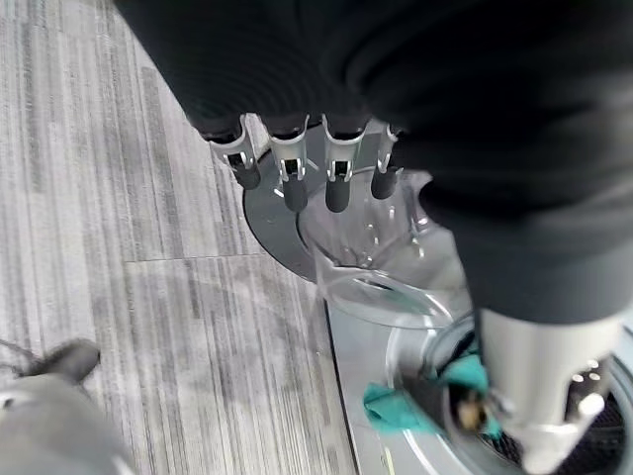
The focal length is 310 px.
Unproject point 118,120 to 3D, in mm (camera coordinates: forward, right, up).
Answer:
(602, -399, 258)

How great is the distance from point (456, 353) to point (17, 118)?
0.88 metres

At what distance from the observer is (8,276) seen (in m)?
0.47

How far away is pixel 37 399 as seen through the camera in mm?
264

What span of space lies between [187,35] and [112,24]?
0.81 m

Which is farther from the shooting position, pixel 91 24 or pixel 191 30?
pixel 91 24

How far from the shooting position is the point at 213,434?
0.61 meters

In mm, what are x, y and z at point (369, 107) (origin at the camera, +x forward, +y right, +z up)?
(69, 10, 32)

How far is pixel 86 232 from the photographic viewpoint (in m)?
0.54

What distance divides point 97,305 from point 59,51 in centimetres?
46.2

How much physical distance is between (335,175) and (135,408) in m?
0.59

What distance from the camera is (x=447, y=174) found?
63mm

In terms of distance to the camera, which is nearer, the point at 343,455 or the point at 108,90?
the point at 108,90

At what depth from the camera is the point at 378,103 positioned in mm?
64

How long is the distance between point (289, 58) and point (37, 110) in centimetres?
69.4

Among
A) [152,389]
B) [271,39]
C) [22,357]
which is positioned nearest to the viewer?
[271,39]

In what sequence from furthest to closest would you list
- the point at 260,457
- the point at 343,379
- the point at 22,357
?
the point at 343,379, the point at 260,457, the point at 22,357

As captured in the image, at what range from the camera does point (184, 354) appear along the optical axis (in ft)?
1.98

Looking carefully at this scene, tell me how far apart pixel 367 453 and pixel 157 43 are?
873mm

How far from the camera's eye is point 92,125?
573 mm

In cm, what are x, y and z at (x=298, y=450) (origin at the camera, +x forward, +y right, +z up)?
(71.7, -6.2, -45.2)

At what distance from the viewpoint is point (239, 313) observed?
0.69 m

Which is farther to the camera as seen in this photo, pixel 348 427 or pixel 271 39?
pixel 348 427
